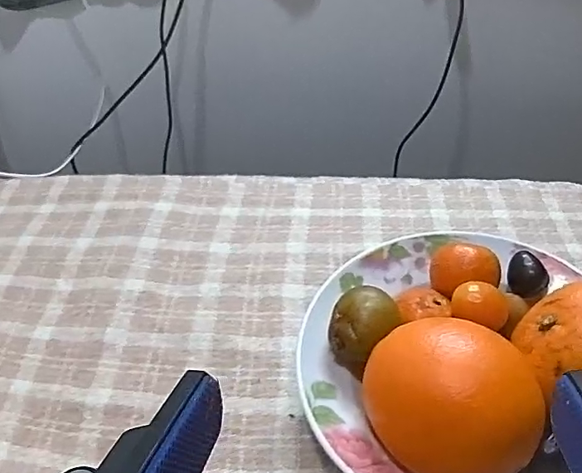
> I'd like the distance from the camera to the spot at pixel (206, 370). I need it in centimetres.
25.4
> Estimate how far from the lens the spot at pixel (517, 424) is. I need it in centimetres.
16.1
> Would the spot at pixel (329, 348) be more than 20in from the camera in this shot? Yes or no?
no
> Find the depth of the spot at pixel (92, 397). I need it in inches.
9.4
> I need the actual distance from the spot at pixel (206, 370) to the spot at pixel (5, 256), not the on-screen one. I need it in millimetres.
178
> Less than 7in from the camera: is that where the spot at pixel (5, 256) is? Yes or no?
no
